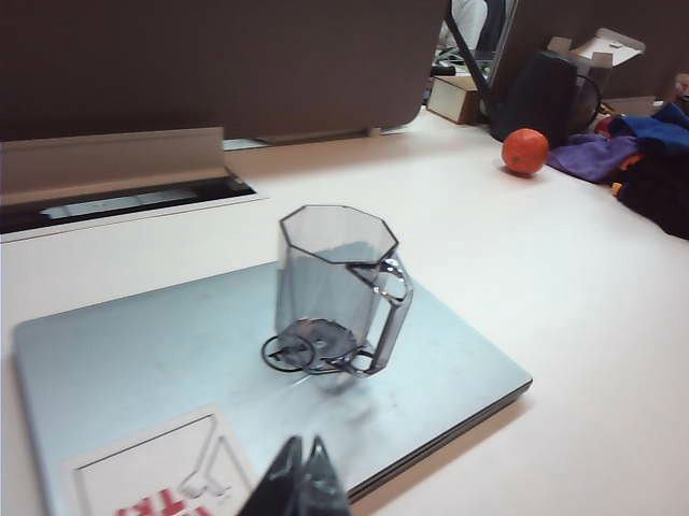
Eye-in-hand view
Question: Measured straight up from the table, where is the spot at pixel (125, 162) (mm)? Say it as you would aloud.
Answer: Twenty millimetres

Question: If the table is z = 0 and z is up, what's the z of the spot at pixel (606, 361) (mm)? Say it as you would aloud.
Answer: Zero millimetres

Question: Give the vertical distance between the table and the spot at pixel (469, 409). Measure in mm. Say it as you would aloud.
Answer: Twenty millimetres

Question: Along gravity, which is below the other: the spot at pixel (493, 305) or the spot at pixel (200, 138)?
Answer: The spot at pixel (493, 305)

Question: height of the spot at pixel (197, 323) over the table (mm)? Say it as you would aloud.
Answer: Twenty-one millimetres

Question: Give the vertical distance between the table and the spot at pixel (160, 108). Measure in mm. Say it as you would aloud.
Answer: Seventy-four millimetres

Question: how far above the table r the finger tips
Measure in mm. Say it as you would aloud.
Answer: Two hundred one millimetres

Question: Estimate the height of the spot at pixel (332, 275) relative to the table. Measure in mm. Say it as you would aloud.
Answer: One hundred thirteen millimetres

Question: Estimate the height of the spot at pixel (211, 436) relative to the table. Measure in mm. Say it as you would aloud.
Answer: Twenty-one millimetres

